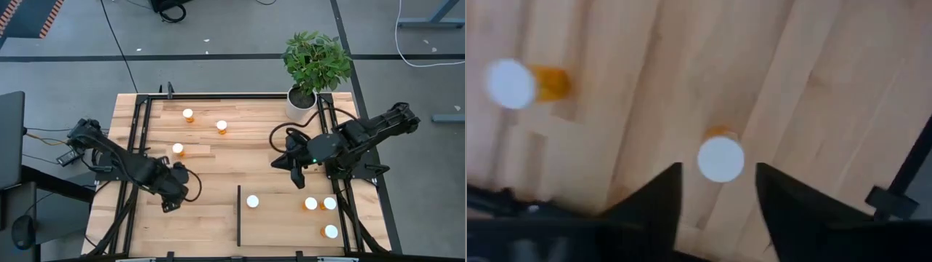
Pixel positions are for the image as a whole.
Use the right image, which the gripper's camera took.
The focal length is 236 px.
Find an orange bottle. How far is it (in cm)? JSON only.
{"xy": [721, 156], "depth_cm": 22.3}
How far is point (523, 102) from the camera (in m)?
0.221
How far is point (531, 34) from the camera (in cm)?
27.0
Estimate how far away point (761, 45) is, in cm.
26.2
